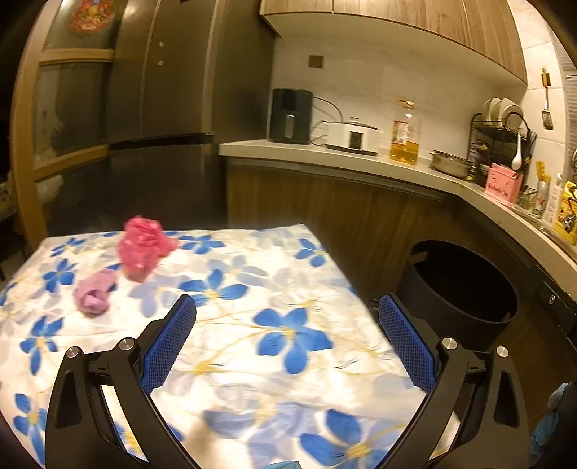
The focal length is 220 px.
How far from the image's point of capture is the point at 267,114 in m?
1.224

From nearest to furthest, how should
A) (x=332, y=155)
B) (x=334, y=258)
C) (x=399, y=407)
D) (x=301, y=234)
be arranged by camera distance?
(x=399, y=407) < (x=301, y=234) < (x=332, y=155) < (x=334, y=258)

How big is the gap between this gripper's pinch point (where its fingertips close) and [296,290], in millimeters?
214

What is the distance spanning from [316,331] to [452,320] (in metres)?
0.174

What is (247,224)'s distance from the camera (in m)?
0.984

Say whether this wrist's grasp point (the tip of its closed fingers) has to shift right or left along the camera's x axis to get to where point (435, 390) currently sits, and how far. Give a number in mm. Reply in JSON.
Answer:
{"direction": "right", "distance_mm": 44}

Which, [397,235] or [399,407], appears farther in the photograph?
[397,235]

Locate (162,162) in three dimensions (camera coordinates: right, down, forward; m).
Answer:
(-0.529, -0.314, 0.804)

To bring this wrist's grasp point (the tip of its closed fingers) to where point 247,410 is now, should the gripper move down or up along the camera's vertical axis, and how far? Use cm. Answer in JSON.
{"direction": "down", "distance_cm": 12.6}

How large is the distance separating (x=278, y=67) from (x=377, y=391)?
5.045 feet

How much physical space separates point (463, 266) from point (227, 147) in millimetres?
882

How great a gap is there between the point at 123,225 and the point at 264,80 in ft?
3.876

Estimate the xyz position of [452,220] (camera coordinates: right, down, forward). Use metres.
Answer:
(0.667, -0.061, 0.715)

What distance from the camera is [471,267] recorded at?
1.072ft

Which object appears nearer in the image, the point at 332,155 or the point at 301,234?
the point at 301,234

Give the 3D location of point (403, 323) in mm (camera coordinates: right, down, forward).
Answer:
(50, 37, 81)

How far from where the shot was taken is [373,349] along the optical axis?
242mm

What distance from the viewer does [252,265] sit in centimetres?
38.7

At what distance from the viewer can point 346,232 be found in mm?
878

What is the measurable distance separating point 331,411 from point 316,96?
55.17 inches

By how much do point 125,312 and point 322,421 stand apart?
27.0 cm

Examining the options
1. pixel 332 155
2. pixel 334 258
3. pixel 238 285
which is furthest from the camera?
pixel 334 258

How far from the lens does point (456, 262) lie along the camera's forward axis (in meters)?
0.351

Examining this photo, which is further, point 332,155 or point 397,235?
point 397,235

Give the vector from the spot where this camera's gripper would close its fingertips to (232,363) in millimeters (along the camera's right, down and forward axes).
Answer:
(-56, 98, 69)

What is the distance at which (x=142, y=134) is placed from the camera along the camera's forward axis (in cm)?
76.9

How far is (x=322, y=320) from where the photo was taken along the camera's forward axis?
0.280 metres
